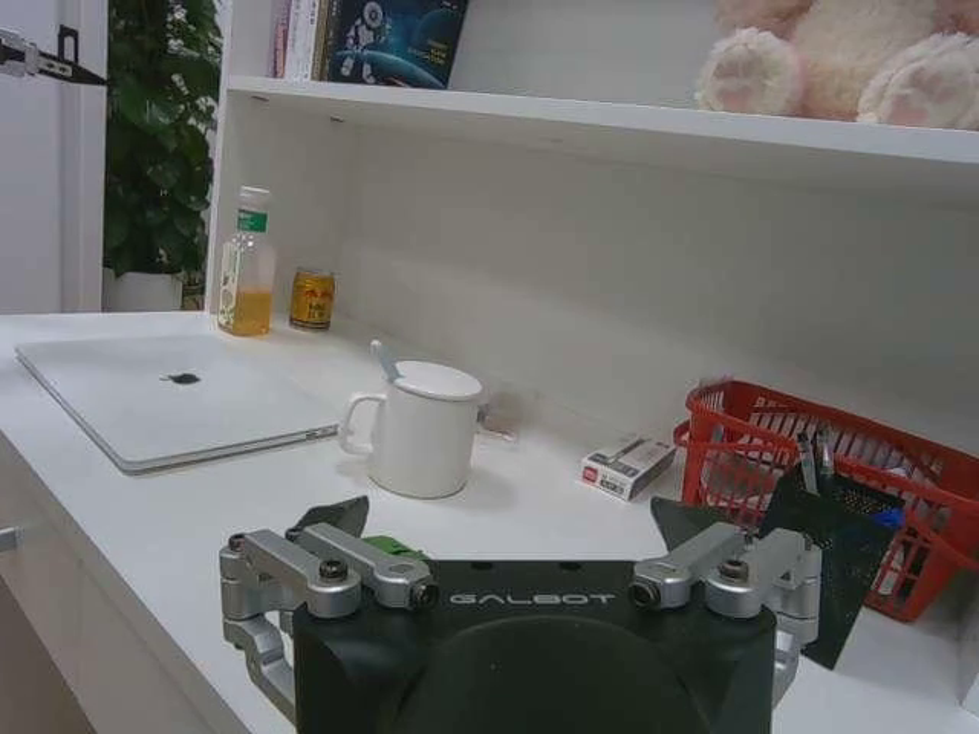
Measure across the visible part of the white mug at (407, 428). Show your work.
Physical size ≈ 11.5 cm
Opposite edges: (397, 492), (419, 362)
Size in pixels = √((419 − 397)² + (492 − 362)²) = 132 px
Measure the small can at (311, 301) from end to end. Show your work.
Physical size ≈ 9.5 cm
Opposite edges: (308, 329), (316, 269)
Size in pixels = √((316 − 308)² + (329 − 269)²) = 61 px
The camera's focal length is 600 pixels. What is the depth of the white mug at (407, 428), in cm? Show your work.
Depth = focal length × physical size ÷ size in pixels = 600 × 11.5 ÷ 132 = 52.3 cm
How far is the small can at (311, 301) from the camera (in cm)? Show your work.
Depth = focal length × physical size ÷ size in pixels = 600 × 9.5 ÷ 61 = 93.4 cm
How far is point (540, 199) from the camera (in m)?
0.811
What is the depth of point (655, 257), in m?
0.719
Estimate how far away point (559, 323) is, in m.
0.814
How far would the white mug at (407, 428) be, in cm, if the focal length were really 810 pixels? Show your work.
Depth = focal length × physical size ÷ size in pixels = 810 × 11.5 ÷ 132 = 70.6 cm
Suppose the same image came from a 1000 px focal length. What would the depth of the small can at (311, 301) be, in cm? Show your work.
Depth = focal length × physical size ÷ size in pixels = 1000 × 9.5 ÷ 61 = 155.7 cm
